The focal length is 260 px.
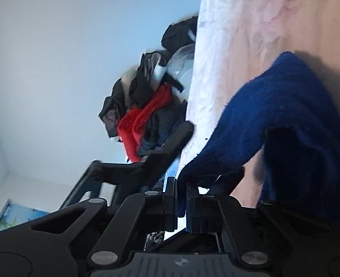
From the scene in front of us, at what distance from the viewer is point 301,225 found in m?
0.075

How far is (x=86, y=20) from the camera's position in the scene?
198.5 cm

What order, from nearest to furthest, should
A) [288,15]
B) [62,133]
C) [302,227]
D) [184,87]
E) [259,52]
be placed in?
[302,227], [288,15], [259,52], [184,87], [62,133]

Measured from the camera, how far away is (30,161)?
2923mm

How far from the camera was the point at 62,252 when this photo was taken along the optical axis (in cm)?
5.8

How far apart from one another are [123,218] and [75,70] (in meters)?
2.426

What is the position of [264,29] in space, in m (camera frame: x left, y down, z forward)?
(-0.076, -0.089, 0.187)

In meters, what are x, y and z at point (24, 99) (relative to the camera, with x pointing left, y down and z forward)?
(1.573, -0.392, 2.439)

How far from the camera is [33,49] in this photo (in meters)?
2.131

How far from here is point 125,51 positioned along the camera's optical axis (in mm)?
2136

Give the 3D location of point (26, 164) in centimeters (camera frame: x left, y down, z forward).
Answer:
(184.7, 35.2, 295.1)

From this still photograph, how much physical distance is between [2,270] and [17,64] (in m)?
2.758

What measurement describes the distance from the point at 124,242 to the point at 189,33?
1.909m

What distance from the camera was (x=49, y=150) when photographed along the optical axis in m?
2.803

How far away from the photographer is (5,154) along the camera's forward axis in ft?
9.469

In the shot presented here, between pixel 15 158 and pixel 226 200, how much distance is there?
11.434 ft

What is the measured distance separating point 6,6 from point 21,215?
2278 mm

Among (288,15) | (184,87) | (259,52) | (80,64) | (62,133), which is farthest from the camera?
(62,133)

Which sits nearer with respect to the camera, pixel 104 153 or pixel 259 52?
pixel 259 52

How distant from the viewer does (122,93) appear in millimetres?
1990

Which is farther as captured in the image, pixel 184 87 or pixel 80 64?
pixel 80 64

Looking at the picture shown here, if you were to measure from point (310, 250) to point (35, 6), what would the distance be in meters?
2.555
